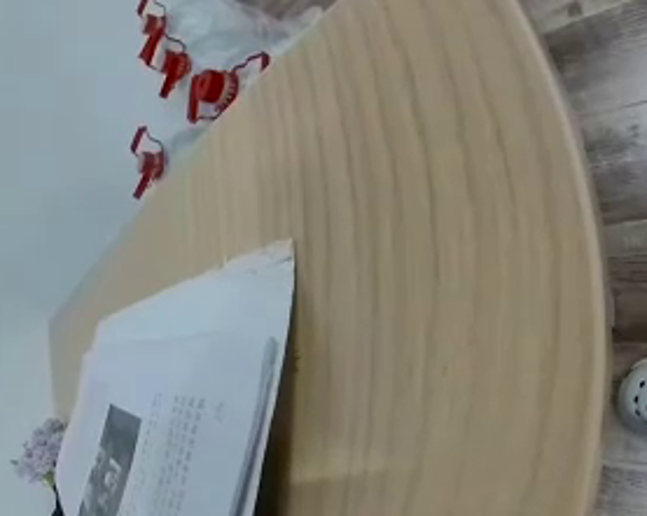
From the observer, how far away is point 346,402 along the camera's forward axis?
80 mm

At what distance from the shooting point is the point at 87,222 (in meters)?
0.846

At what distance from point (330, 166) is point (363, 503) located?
80mm

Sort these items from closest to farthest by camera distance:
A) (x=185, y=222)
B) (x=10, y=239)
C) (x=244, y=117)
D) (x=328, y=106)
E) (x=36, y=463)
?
(x=328, y=106) < (x=244, y=117) < (x=185, y=222) < (x=36, y=463) < (x=10, y=239)

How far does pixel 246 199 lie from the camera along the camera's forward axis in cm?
11.7

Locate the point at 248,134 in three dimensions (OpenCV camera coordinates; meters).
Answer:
(-0.022, -0.042, 0.119)

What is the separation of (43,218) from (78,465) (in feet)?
2.939

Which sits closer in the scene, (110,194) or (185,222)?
(185,222)

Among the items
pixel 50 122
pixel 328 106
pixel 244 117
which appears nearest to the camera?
pixel 328 106

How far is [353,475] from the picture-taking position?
0.075 m

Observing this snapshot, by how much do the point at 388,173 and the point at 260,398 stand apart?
2.69 inches

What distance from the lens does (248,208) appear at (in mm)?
116

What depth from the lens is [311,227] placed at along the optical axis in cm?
9.6

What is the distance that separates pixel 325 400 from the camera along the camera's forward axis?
0.085m

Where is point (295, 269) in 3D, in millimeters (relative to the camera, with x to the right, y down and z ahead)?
(-7, 3, 99)

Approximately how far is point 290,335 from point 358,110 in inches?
2.29

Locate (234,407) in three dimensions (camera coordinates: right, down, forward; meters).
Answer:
(-0.024, 0.043, 0.095)

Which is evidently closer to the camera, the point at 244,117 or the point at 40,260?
the point at 244,117

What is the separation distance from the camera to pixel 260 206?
11.2cm

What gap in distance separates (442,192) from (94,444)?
0.173 m

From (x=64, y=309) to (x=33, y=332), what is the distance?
35.0cm

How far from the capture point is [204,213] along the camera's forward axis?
137 millimetres

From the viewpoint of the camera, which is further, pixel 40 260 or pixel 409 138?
pixel 40 260
